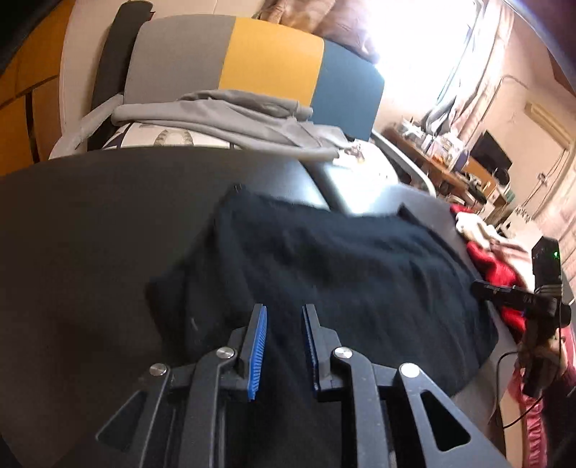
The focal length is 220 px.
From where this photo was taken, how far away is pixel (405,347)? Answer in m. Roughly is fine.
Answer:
0.17m
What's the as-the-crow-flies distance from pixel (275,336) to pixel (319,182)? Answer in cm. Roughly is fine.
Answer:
28cm
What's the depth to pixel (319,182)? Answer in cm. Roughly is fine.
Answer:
36cm
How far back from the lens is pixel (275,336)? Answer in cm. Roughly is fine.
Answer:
16cm
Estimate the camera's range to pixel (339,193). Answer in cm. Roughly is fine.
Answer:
36cm
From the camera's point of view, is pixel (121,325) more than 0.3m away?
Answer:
Nope
